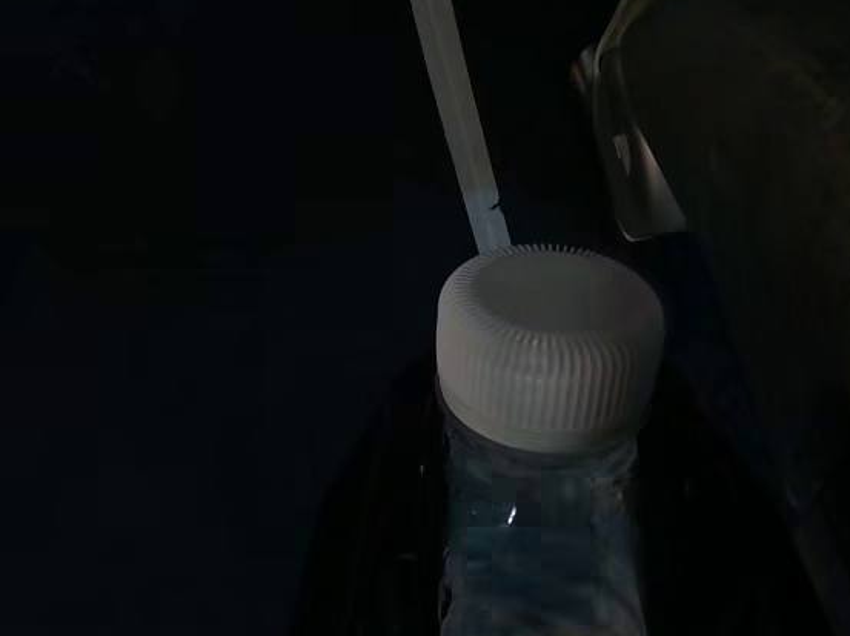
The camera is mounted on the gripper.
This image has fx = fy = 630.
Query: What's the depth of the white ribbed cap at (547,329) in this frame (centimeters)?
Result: Its depth is about 6.9 centimeters.
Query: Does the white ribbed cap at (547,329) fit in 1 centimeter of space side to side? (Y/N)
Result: N
